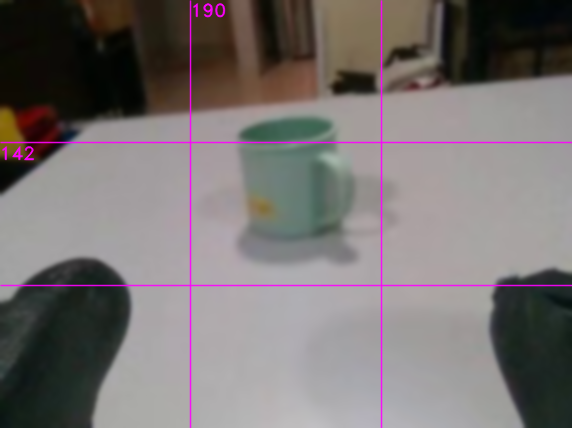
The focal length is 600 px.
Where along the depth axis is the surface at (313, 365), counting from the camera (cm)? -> 33.6
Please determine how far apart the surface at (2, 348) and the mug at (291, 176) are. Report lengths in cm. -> 36.3
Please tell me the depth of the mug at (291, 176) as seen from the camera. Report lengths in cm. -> 42.5
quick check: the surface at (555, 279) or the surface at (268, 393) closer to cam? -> surface at (555, 279)
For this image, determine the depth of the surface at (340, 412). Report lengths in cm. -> 30.1
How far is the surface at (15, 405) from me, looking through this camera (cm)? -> 6.1
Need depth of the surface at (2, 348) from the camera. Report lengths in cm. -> 6.7
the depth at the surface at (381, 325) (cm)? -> 36.3
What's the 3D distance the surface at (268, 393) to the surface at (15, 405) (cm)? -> 27.1
